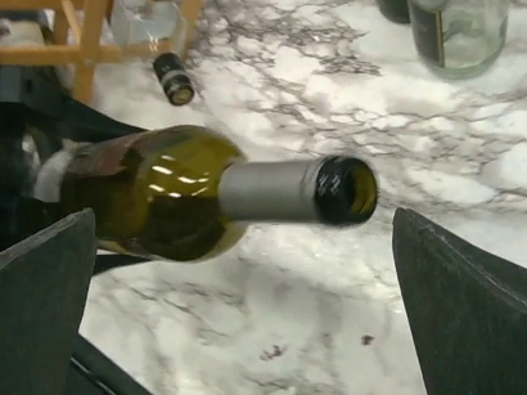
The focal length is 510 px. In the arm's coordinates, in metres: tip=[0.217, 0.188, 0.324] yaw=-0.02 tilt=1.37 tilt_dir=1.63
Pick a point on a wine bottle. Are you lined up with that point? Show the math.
Wine bottle: pixel (174, 193)
Where the gripper would land if lowered straight down: (390, 346)
Gap right in the picture ≈ -0.064 m
Gap up in the picture ≈ 0.045 m
Picture right, in the arm's axes = (cos(yaw), sin(yaw)) = (cos(-0.02), sin(-0.02)) = (1.000, -0.020)
Picture up, in the arm's axes = (-sin(yaw), cos(yaw)) = (0.020, 1.000)
Move = gap right × picture right + gap up × picture up = -0.064 × (1.000, -0.020) + 0.045 × (0.020, 1.000) = (-0.063, 0.046) m
New position = tip + move = (0.217, 0.188) + (-0.063, 0.046) = (0.154, 0.234) m
Length of the move = √((-0.063)² + 0.046²) = 0.078 m
Lined up (within 0.02 m)? 0.078 ≥ 0.02, so no
